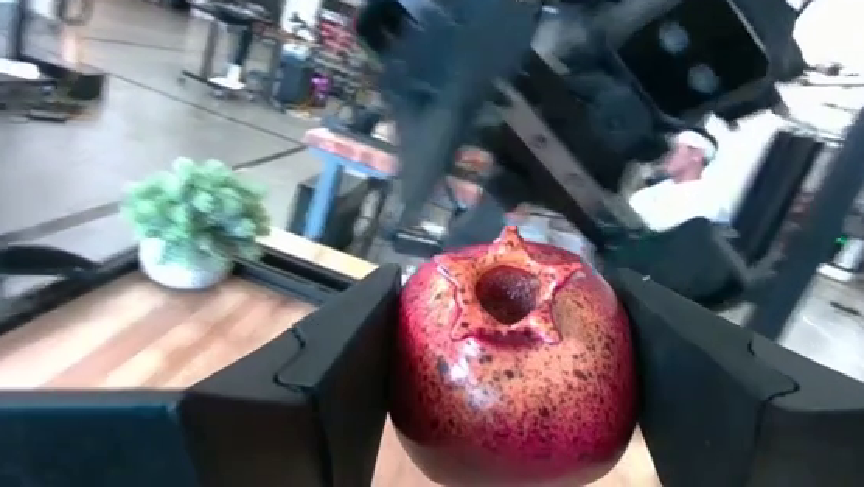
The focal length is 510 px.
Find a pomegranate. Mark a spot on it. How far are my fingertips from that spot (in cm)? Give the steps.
Where the fingertips would meet: pixel (505, 299), depth ≈ 11.0 cm
Pomegranate: pixel (512, 394), depth ≈ 7.8 cm
Ahead = object depth − fingertip depth = 7.8 − 11.0 = -3.2 cm
Right of the fingertips ≈ -0.2 cm
Down from the fingertips ≈ 0.9 cm
Total distance = √(ahead² + right² + down²) = √((-3.2)² + (-0.2)² + 0.9²) = 3.3 cm
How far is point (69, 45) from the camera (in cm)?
432.3
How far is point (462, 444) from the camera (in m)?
0.08
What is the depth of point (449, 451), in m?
0.08
